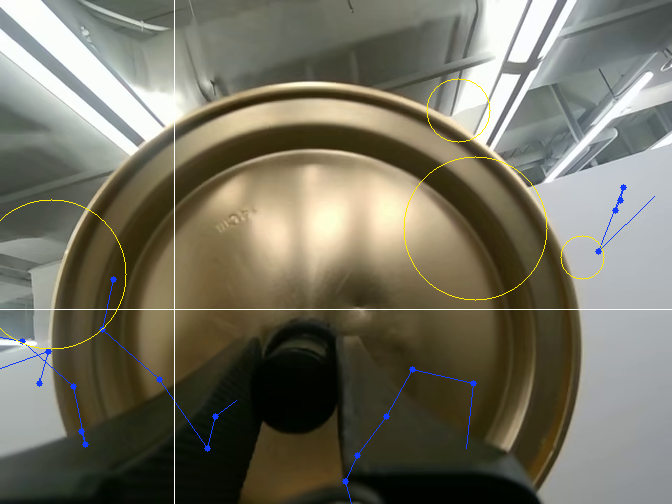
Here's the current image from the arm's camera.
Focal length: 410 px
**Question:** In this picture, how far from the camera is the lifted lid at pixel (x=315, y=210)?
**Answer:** 0.156 metres

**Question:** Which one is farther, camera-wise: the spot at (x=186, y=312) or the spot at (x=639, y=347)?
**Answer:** the spot at (x=639, y=347)

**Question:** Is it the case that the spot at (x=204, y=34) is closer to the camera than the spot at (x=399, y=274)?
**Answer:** nope

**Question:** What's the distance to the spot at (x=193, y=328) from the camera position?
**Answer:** 0.158 metres

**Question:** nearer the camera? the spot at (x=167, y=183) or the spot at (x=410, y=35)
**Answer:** the spot at (x=167, y=183)

